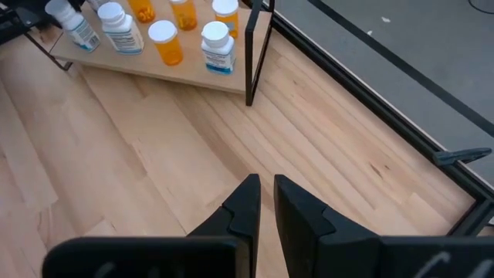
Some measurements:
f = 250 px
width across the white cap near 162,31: 47 mm
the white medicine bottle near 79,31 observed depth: 453 mm
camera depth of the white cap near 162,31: 407 mm
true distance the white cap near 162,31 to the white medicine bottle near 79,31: 173 mm
